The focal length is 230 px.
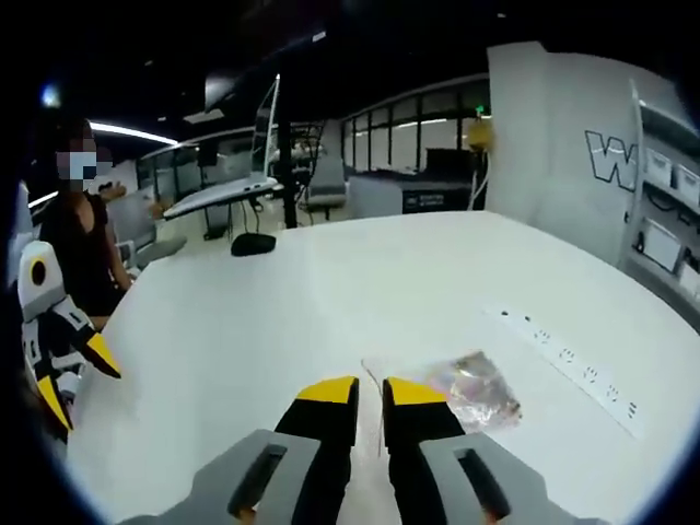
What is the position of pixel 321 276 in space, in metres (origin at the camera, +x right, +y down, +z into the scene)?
(-0.065, 0.006, 0.348)

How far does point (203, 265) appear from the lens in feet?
1.26

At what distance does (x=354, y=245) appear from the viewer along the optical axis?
18.35 inches

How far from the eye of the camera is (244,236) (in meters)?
0.44

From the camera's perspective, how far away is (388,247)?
0.45m

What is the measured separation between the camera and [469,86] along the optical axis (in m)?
2.40

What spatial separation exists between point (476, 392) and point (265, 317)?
0.785 ft

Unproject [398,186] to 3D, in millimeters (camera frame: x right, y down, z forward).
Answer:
(322, -781, 1989)

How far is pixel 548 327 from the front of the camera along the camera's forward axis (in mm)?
226

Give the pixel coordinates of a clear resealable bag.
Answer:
(473, 391)

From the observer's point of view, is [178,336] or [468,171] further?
[468,171]

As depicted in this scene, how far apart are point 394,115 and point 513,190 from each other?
10.863 ft

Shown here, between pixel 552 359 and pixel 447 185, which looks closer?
pixel 552 359

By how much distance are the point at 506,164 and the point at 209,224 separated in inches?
163.20

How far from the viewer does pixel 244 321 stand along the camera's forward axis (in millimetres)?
246

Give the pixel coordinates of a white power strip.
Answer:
(569,359)

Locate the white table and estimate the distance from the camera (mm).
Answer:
(328, 295), 301 mm

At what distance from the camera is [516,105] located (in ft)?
4.96

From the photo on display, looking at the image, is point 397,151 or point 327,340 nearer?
point 327,340

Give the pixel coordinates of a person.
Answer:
[82,252]

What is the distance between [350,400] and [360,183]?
8.802 feet
